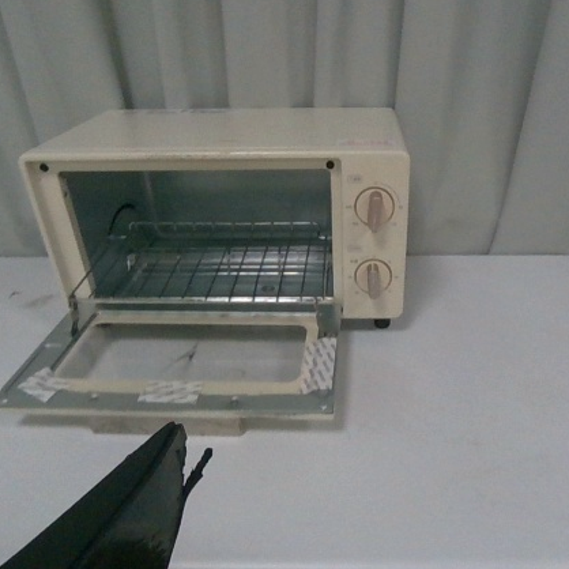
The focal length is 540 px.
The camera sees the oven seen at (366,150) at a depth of forty-nine centimetres.
